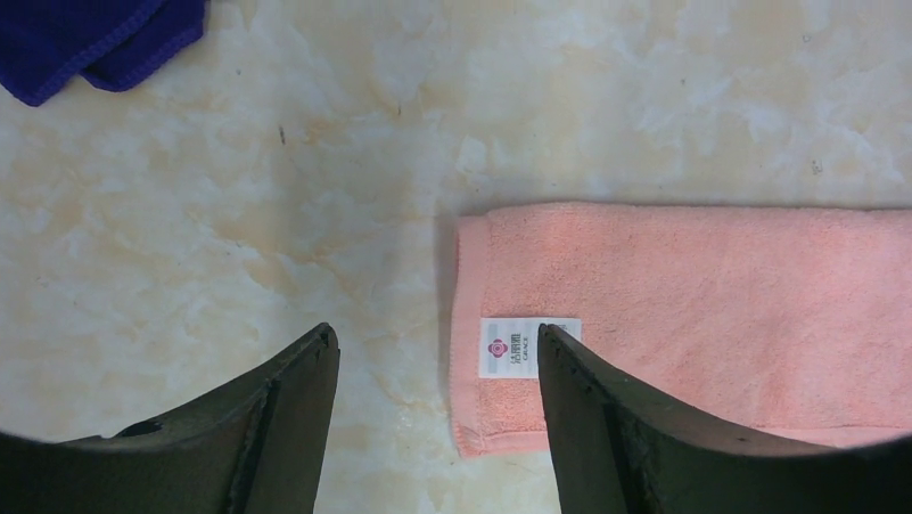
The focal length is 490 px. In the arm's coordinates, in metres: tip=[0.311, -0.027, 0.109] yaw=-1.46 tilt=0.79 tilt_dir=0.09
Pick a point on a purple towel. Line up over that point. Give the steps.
Purple towel: pixel (51, 40)
Going straight down, the gripper lands at: (434, 296)
Error right in the image ~ -0.166 m
Error up in the image ~ 0.115 m
Image right, in the arm's axes = (cos(yaw), sin(yaw)) = (cos(-1.46), sin(-1.46)) = (0.111, -0.994)
Image up, in the arm's axes = (-sin(yaw), cos(yaw)) = (0.994, 0.111)
Move = error right * image right + error up * image up = -0.166 * (0.111, -0.994) + 0.115 * (0.994, 0.111) = (0.096, 0.178) m
Target = tip + move = (0.311, -0.027) + (0.096, 0.178) = (0.407, 0.151) m
Distance to move = sqrt(0.096**2 + 0.178**2) = 0.202 m
Lined up already (within 0.02 m)? 0.202 >= 0.02, so no
